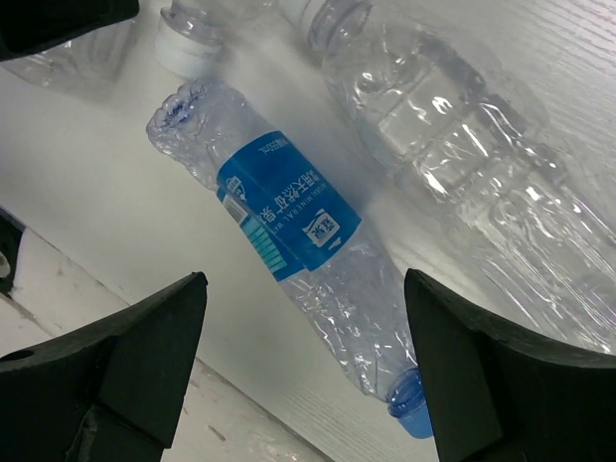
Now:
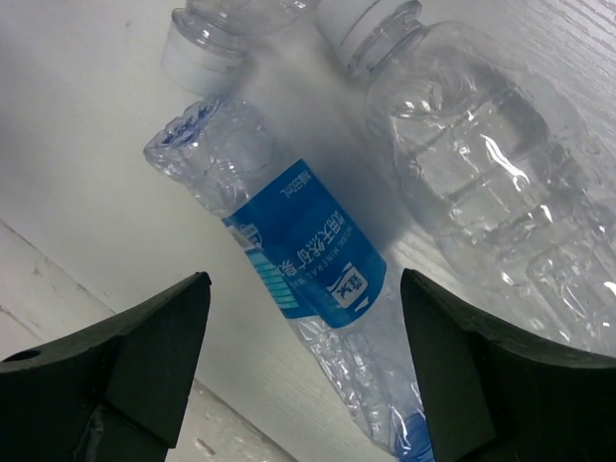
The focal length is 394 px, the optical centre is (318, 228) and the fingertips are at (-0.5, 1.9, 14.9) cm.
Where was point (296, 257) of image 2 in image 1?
[273, 202]
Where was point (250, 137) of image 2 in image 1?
[232, 108]
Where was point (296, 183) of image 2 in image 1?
[273, 145]
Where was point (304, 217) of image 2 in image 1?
[280, 171]
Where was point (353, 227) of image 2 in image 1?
[327, 185]
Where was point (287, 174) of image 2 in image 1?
[265, 137]
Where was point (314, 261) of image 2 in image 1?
[290, 206]
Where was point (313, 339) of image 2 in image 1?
[303, 297]
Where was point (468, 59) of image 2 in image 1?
[406, 26]
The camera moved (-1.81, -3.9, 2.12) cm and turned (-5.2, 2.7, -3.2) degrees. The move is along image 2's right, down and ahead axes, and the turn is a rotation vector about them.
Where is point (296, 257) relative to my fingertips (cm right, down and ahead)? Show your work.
Match in image 1: (273, 202)
Lens distortion: small
Without the rotation = (273, 202) rotated by (5.2, -2.7, 3.2) degrees = (256, 162)
Shift in y = 162 − 257 = -95 px
Pixels from centre = 162 − 228 = -66 px
Depth = (focal length × move down − pixels from centre × move ahead) / shift = (394 × (-3.9) − (-66) × 2.12) / (-95) = (-1536.6 − (-139.92)) / (-95) = -1396.68 / (-95) = 14.7 cm
Right of the camera = (x − centre x) × depth / focal length = (296 − 318) × 14.7 / 394 = -0.8 cm
Down from the camera = (y − centre y) × depth / focal length = (257 − 228) × 14.7 / 394 = 1.1 cm
From the fingertips = (right, down, depth) − fingertips = (-0.8, 1.1, 14.7) − (-0.5, 1.9, 14.9) = (-0.3, -0.8, -0.2) cm
Would the fingertips close on that exact spot? maybe
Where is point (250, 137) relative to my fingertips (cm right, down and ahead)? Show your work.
Match in image 1: (232, 108)
Lens distortion: small
Without the rotation = (232, 108) rotated by (5.2, -2.7, 3.2) degrees = (217, 61)
Shift in y = 61 − 137 = -76 px
Pixels from centre = 61 − 228 = -167 px
Depth = (focal length × move down − pixels from centre × move ahead) / shift = (394 × (-3.9) − (-167) × 2.12) / (-76) = (-1536.6 − (-354.04)) / (-76) = -1182.56 / (-76) = 15.6 cm
Right of the camera = (x − centre x) × depth / focal length = (250 − 318) × 15.6 / 394 = -2.7 cm
Down from the camera = (y − centre y) × depth / focal length = (137 − 228) × 15.6 / 394 = -3.6 cm
From the fingertips = (right, down, depth) − fingertips = (-2.7, -3.6, 15.6) − (-0.5, 1.9, 14.9) = (-2.2, -5.5, 0.7) cm
Would the fingertips close on that exact spot? no
